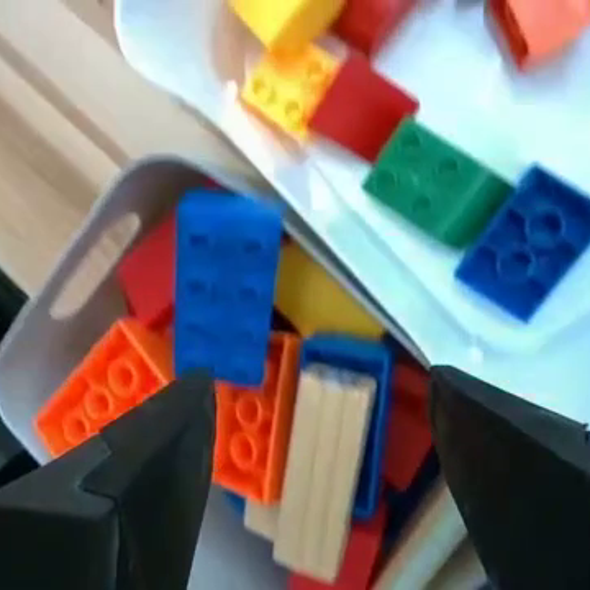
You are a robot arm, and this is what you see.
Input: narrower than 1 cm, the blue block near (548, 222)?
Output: no
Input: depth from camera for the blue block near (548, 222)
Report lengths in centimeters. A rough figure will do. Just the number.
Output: 19
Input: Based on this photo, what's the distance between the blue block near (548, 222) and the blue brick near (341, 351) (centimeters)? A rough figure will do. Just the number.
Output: 9
